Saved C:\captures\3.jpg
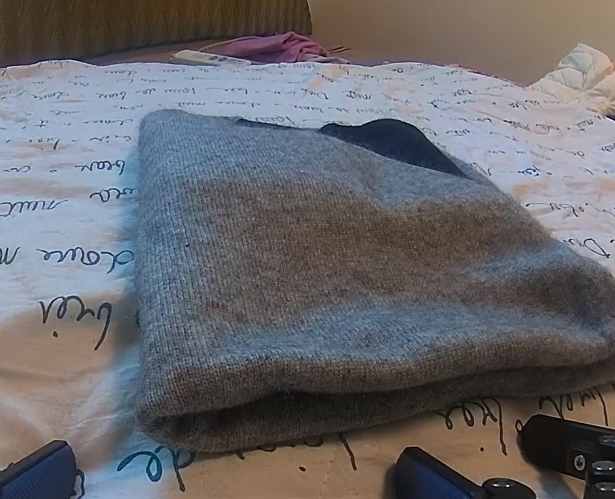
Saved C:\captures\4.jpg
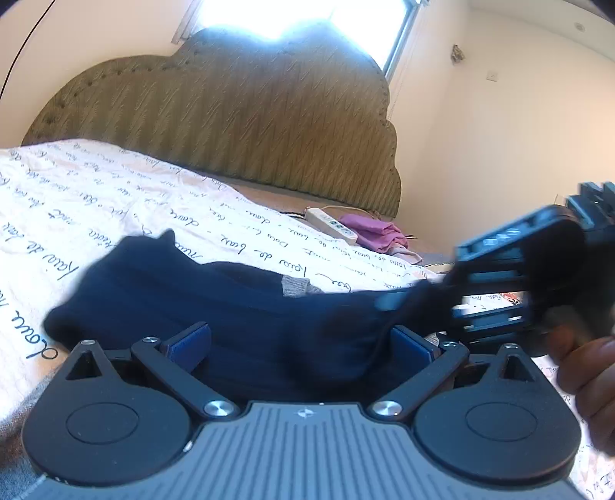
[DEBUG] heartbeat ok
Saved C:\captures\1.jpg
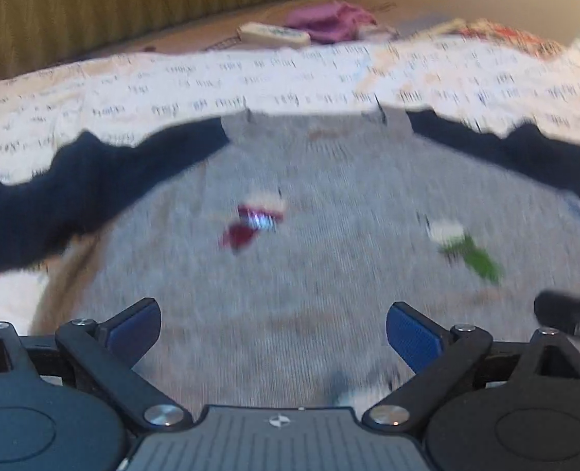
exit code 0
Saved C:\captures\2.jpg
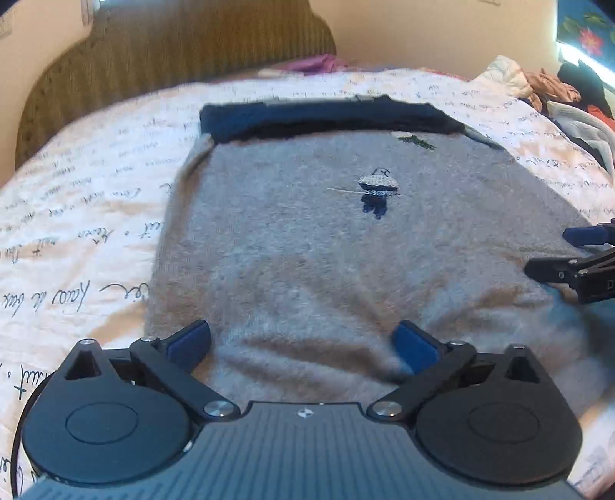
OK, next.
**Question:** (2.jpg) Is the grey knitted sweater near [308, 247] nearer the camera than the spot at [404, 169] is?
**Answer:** yes

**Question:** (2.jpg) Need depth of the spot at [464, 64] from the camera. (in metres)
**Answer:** 1.43 m

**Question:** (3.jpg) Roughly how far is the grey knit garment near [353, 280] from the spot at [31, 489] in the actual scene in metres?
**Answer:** 0.11 m

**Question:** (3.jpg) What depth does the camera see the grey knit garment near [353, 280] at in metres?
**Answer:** 0.16 m

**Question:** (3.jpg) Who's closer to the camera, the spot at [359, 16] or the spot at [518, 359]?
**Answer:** the spot at [518, 359]

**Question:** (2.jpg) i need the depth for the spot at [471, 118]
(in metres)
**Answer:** 0.45 m

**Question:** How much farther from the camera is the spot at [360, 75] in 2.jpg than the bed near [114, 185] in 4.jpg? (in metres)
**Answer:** 0.30 m

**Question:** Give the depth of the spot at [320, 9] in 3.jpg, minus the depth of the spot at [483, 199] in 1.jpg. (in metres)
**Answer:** 1.98 m

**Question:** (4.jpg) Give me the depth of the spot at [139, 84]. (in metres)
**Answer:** 0.65 m

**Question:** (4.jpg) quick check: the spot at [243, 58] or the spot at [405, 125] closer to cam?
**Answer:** the spot at [243, 58]

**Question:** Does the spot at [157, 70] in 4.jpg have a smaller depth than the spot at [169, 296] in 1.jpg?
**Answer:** no

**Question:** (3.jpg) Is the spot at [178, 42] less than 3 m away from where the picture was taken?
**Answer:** yes

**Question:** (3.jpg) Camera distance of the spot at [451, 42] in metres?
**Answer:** 2.04 m

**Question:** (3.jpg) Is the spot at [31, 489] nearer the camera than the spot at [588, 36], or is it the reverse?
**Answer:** the spot at [31, 489]

